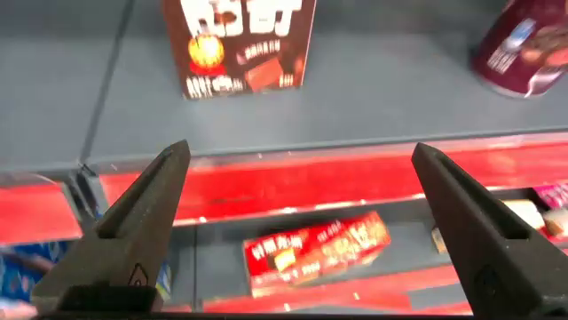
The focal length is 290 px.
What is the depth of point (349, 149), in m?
0.20
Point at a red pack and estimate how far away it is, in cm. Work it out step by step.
Location: (296, 256)
Edges: (247, 269), (389, 236)
Apparent size = √((389 − 247)² + (269 − 236)²) = 146 px
True size ≈ 24.2 cm
Depth = focal length × true size / apparent size = 290 × 24.2 / 146 = 48.1 cm
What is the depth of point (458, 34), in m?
0.29
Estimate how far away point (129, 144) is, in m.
0.19
